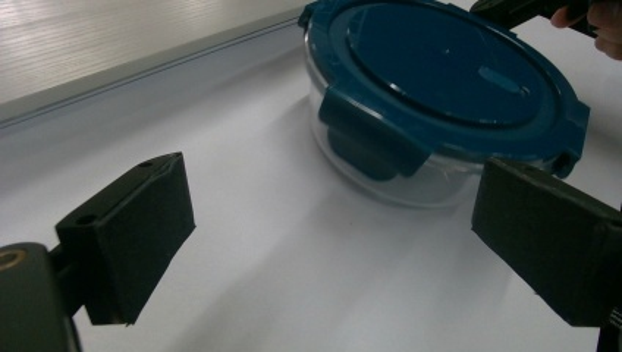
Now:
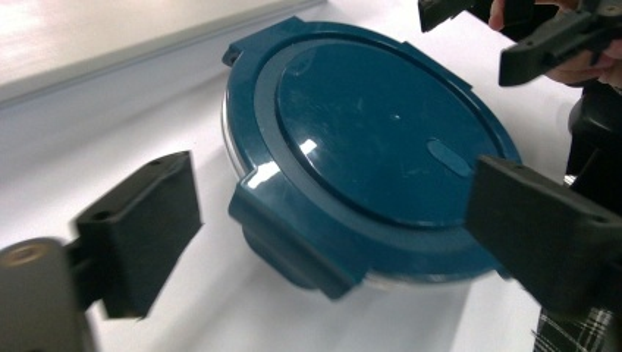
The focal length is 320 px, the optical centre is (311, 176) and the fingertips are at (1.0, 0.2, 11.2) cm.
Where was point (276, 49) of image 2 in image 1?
[339, 10]
